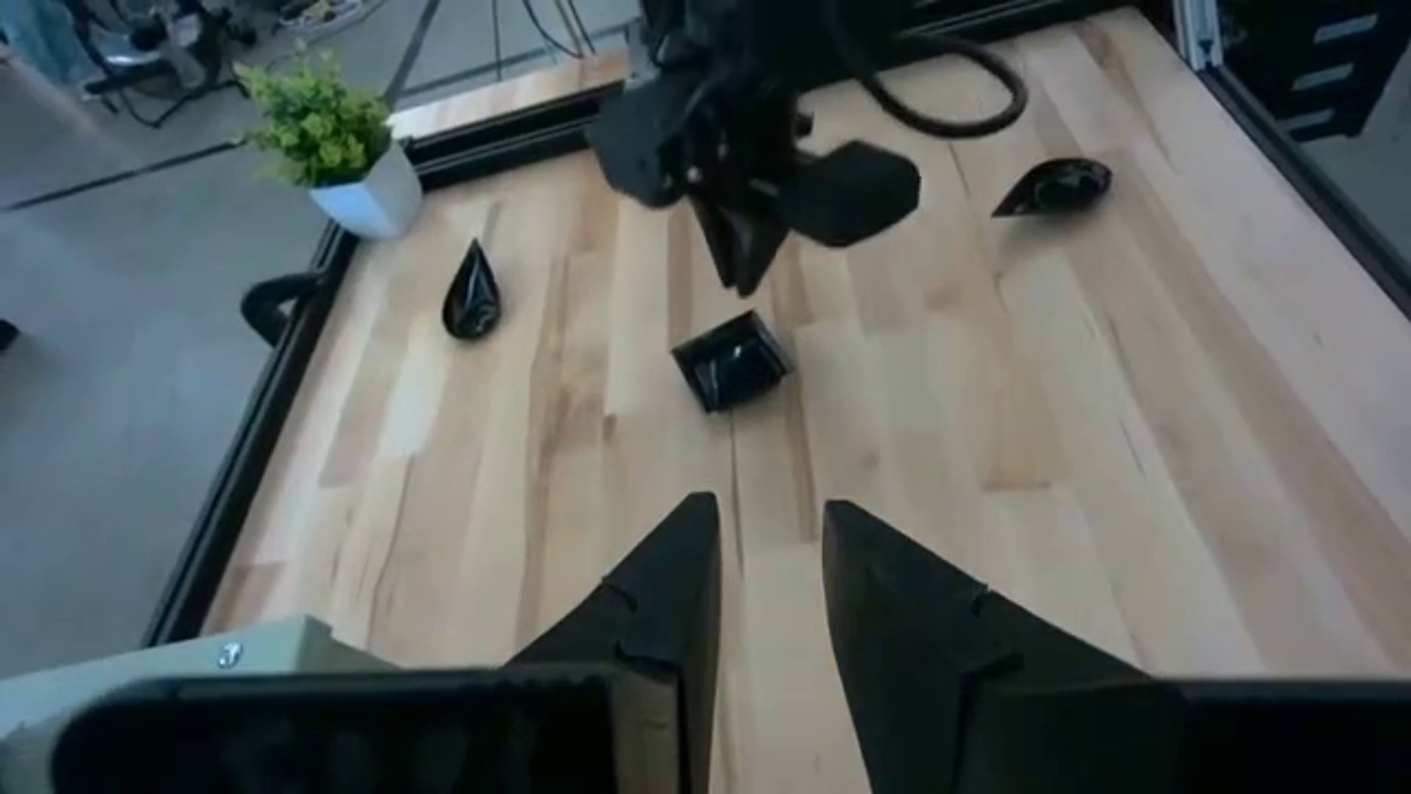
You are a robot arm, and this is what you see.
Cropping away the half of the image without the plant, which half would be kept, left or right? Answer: left
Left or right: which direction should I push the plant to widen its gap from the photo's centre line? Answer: left
